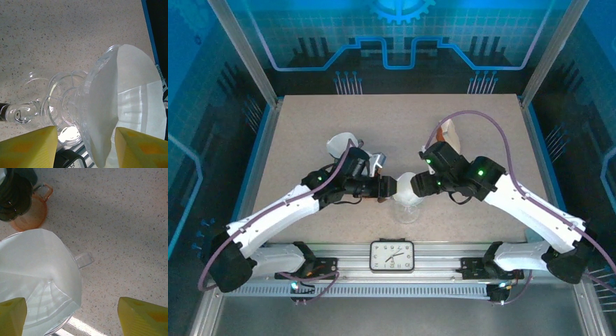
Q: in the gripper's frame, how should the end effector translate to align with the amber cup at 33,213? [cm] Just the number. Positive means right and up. -9.5, 1.0
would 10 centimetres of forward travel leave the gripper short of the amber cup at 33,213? yes
